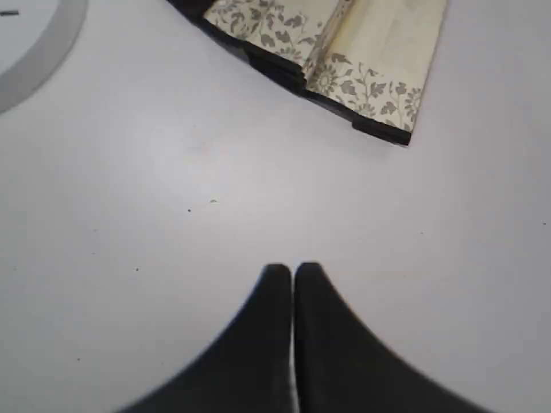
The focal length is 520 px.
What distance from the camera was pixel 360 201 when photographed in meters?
0.262

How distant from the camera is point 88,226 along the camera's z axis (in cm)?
24.6

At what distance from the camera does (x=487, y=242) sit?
0.267 metres

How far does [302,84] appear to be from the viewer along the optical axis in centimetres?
24.8

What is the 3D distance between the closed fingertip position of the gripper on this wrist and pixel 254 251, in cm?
13.2

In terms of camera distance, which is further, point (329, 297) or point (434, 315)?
point (434, 315)

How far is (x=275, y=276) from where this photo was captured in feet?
0.359

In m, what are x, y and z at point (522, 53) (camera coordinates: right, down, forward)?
(0.135, -0.084, 0.277)

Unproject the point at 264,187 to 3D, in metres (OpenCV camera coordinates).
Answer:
(-0.006, -0.010, 0.256)

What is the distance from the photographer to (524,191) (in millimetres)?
272

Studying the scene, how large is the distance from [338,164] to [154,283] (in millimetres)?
107

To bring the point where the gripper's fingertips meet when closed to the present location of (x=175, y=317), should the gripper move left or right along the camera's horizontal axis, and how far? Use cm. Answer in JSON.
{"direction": "left", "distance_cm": 5.1}

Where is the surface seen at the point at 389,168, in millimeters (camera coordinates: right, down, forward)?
(59, -19, 265)

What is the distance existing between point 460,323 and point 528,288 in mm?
42

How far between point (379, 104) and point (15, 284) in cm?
19.2

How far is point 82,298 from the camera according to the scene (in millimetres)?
243

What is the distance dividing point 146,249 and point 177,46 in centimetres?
10.1

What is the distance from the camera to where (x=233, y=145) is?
0.840 ft

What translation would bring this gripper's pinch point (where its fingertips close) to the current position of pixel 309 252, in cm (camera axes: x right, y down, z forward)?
(1.2, 0.0, 13.4)

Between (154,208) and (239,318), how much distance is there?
0.168 metres

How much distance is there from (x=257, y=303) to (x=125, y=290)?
0.165 metres

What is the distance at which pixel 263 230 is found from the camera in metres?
0.255

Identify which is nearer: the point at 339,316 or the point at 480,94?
the point at 339,316

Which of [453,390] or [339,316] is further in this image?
[453,390]

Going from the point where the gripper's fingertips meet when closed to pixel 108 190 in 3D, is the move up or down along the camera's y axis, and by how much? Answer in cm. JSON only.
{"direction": "up", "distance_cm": 3.0}
